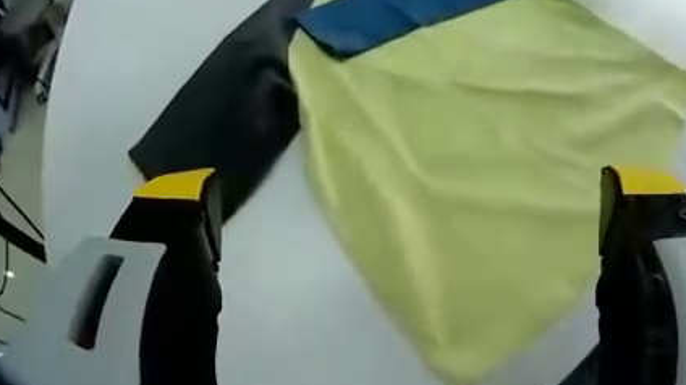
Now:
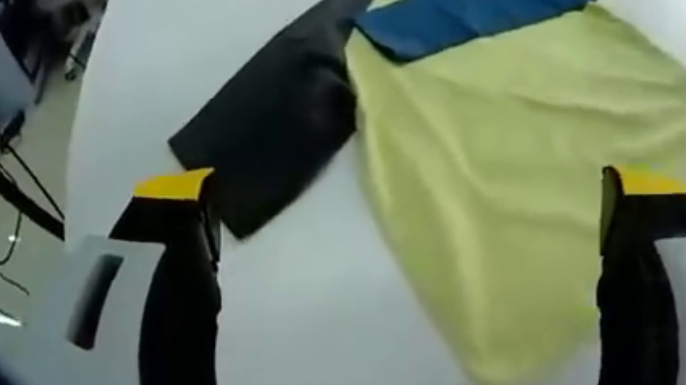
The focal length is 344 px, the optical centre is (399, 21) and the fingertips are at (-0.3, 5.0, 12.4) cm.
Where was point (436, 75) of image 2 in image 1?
[378, 68]
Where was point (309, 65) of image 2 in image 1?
[254, 67]
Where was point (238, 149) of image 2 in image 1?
[192, 156]
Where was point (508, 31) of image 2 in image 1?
[451, 19]
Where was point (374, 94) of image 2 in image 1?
[316, 93]
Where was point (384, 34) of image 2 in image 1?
[325, 31]
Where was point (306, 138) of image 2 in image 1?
[252, 142]
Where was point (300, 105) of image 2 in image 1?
[245, 111]
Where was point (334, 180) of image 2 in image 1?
[282, 181]
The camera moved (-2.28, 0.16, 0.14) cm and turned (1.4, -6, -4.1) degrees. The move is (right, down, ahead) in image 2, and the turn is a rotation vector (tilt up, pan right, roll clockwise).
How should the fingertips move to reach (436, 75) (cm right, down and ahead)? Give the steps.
Same point in image 1: (378, 68)
Lens distortion: small
With the camera's turn undone = (378, 68) rotated by (-1.4, 6, 4.1) degrees = (410, 76)
Disparity in x = 410 - 436 = -26 px
Pixels from centre = 410 - 399 = 11 px
Depth = (focal length · move right - pixels from centre · move ahead) / disparity = (344 · (-2.28) - 11 · 0.14) / (-26) = (-784.32 - 1.54) / (-26) = -785.86 / (-26) = 30.2 cm
Right of the camera = (x - centre x) · depth / focal length = (436 - 399) · 30.2 / 344 = 3.2 cm
Down from the camera = (y - centre y) · depth / focal length = (75 - 21) · 30.2 / 344 = 4.7 cm
From the fingertips = (right, down, depth) - fingertips = (3.2, 4.7, 30.2) - (-0.3, 5.0, 12.4) = (3.5, -0.3, 17.8) cm
Would the fingertips close on that exact spot? no
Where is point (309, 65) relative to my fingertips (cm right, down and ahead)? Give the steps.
Same point in image 1: (254, 67)
Lens distortion: too large to triangulate
Depth by eye ≈ 28.8 cm
Right of the camera ≈ -7.7 cm
Down from the camera ≈ 3.8 cm
From the fingertips = (right, down, depth) - fingertips = (-7.7, 3.8, 28.8) - (-0.3, 5.0, 12.4) = (-7.4, -1.2, 16.4) cm
Would the fingertips close on that exact spot? no
